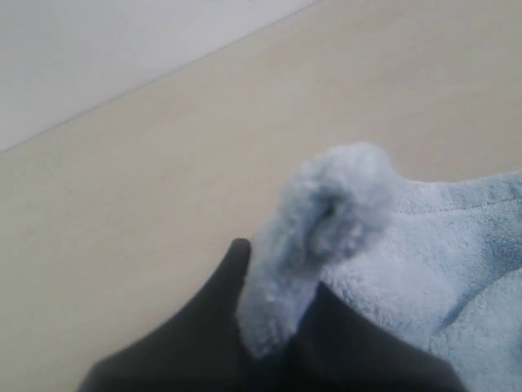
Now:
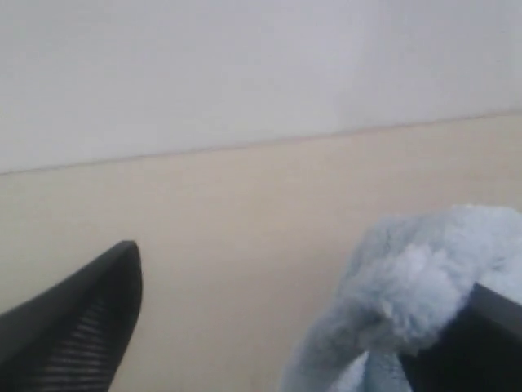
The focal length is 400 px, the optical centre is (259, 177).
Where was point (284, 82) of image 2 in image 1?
[153, 19]
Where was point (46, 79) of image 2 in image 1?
[15, 56]
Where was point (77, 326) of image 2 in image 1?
on the gripper
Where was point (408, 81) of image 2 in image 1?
[222, 0]
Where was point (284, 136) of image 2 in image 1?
[173, 63]
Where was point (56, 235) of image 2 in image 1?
[44, 166]
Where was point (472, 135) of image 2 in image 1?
[279, 28]
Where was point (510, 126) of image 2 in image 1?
[298, 16]
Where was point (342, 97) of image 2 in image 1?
[192, 22]
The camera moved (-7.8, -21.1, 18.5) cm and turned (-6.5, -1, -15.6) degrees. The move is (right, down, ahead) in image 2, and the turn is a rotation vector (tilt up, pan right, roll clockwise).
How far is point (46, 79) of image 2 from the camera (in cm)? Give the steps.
Same point in image 1: (15, 56)
Lens distortion: small
Without the rotation = (15, 56) rotated by (6.5, 1, 15.6) degrees = (61, -58)
Shift in y = -58 − 79 = -137 px
Pixels from centre = -58 − 177 = -235 px
Depth = (focal length × move down − pixels from centre × move ahead) ÷ shift = (400 × (-21.1) − (-235) × 18.5) ÷ (-137) = (-8440 − (-4347.5)) ÷ (-137) = -4092.5 ÷ (-137) = 29.9 cm
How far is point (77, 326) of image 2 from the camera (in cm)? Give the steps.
Same point in image 1: it moves with the camera, so can't triangulate
Depth ≈ 7.5 cm
